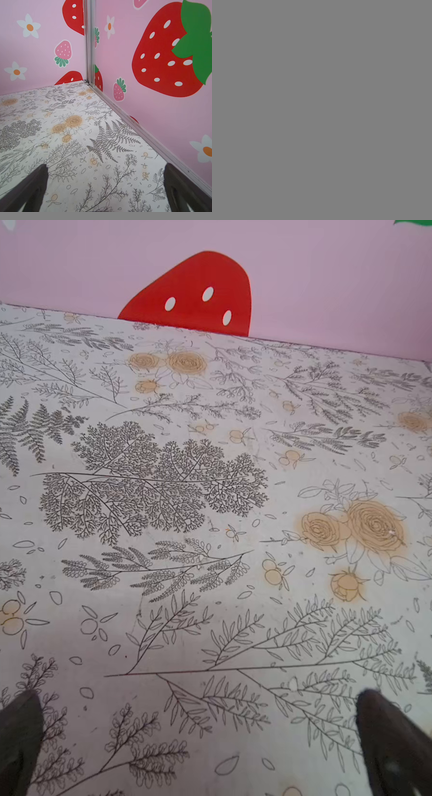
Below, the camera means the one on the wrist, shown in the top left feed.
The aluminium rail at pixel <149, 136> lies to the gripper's right.
